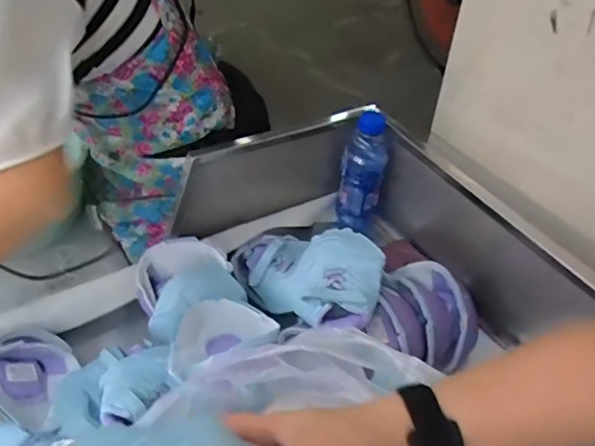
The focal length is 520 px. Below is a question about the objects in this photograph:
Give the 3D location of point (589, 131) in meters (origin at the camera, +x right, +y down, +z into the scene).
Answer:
(0.334, -0.105, 0.597)

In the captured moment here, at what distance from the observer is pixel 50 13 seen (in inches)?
21.80

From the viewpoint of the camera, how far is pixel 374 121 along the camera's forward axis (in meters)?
0.784

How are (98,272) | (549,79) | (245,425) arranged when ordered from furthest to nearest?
(98,272)
(549,79)
(245,425)

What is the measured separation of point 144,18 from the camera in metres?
0.686

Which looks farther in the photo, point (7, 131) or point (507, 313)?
point (507, 313)

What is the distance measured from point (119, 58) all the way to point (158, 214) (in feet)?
0.819

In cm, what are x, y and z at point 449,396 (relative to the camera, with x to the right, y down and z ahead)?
(10.5, 12.0, 36.1)

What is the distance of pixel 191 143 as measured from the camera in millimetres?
806

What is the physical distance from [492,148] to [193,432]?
59.2cm

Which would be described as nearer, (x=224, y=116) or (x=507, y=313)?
(x=507, y=313)

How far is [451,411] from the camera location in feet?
1.173

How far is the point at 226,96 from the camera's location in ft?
2.832

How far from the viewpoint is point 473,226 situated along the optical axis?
76.3cm

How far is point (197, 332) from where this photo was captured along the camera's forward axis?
24.96 inches

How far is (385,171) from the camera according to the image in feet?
2.862

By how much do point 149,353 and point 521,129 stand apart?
53.4cm

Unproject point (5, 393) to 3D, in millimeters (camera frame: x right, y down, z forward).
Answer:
(-335, 196, 599)

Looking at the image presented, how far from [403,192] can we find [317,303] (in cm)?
31.0

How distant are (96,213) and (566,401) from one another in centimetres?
79.9

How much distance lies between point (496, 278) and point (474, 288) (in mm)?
38

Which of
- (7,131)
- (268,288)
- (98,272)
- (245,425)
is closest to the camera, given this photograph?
(245,425)
